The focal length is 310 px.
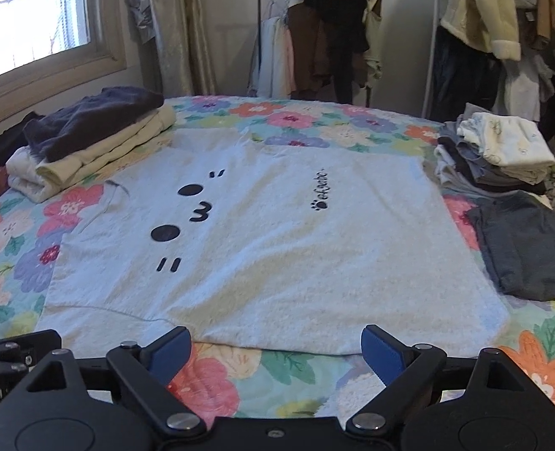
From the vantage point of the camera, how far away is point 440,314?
345 millimetres

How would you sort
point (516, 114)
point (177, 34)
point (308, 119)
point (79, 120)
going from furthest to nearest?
point (177, 34) → point (516, 114) → point (308, 119) → point (79, 120)

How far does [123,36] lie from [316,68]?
1.031m

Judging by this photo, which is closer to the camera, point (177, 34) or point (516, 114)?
point (516, 114)

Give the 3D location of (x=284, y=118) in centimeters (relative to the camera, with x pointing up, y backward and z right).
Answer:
(32.0, -90.4, 2.0)

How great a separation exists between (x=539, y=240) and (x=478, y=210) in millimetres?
133

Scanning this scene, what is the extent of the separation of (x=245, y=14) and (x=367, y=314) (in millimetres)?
1733

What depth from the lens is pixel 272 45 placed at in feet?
3.966

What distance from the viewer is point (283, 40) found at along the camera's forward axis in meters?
1.191

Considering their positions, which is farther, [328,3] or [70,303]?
[328,3]

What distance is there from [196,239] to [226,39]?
1585 mm

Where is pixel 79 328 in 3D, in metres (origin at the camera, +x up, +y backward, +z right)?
(-0.121, -0.319, -0.245)

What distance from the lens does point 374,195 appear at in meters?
0.554

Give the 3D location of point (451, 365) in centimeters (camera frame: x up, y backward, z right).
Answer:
(-4.1, -7.9, 5.4)

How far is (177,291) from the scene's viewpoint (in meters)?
0.381

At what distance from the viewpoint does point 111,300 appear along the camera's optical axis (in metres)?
0.363

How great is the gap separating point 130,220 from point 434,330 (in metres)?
0.491

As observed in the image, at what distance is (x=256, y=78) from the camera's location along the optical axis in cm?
144.4

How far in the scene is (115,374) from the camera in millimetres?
73

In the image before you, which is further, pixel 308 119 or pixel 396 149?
pixel 308 119

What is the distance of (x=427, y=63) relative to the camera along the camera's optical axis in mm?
1261

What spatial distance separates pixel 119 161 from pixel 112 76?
0.978m

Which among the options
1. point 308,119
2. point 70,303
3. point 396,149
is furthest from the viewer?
point 308,119
